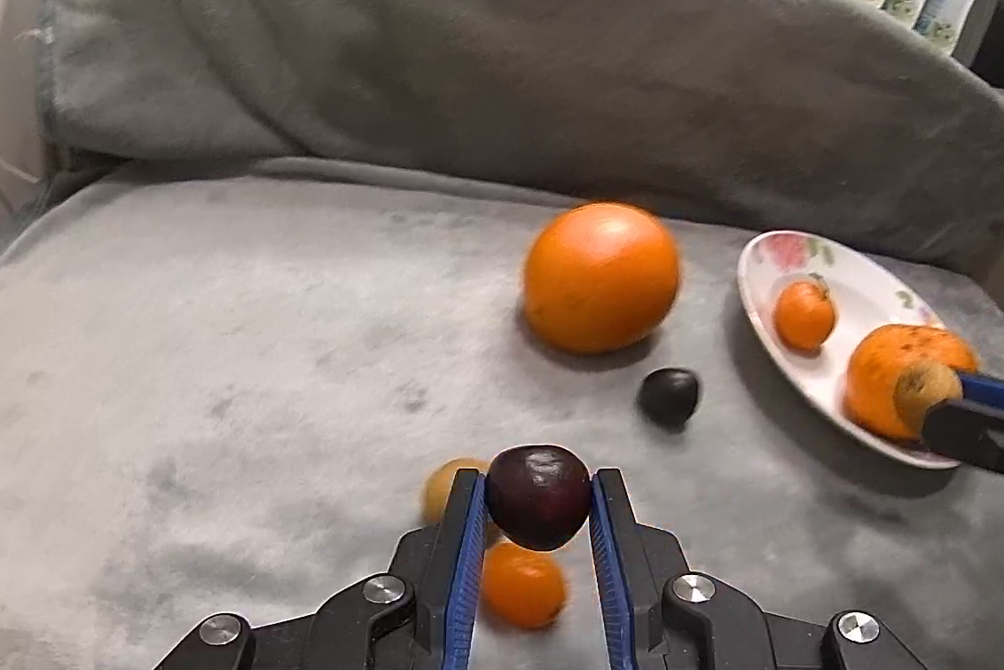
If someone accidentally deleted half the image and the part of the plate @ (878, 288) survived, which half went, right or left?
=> left
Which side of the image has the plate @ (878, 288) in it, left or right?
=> right
